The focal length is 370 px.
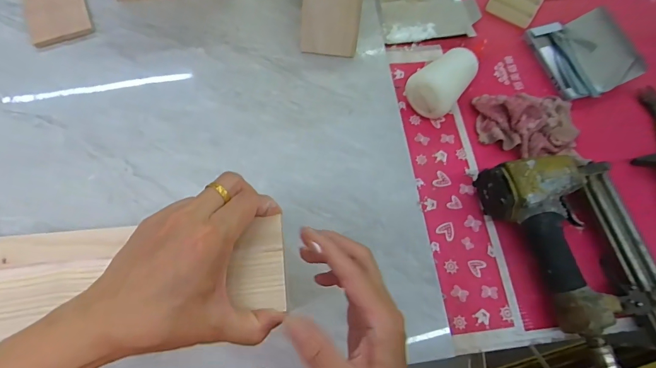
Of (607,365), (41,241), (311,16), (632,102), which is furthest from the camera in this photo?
(632,102)

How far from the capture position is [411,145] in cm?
48.9

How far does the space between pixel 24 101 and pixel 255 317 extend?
0.436m

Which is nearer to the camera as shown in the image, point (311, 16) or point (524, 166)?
point (524, 166)

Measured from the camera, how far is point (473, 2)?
1.891 feet

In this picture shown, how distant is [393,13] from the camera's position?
1.872 ft

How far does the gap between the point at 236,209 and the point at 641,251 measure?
17.92 inches

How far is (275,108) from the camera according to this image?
0.473 m

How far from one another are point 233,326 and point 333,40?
37.6 centimetres

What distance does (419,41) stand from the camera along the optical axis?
0.548 meters

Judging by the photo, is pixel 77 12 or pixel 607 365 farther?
pixel 77 12

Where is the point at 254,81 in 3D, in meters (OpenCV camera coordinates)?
(-0.097, -0.135, 0.487)

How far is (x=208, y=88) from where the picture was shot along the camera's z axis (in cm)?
48.0

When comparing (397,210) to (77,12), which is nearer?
(397,210)

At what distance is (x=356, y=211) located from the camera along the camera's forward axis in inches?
16.97

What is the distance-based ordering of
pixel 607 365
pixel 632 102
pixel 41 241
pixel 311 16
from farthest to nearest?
pixel 632 102 > pixel 311 16 > pixel 607 365 > pixel 41 241

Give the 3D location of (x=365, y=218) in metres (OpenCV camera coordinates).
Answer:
(0.044, 0.040, 0.429)

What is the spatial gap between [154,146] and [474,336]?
1.417ft

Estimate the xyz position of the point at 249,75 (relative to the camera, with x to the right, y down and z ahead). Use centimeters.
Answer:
(-10.4, -14.4, 49.0)

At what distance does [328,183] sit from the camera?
17.29 inches

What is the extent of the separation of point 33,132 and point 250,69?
0.275m

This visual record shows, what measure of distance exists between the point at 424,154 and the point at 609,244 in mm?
236

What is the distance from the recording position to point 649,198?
510mm
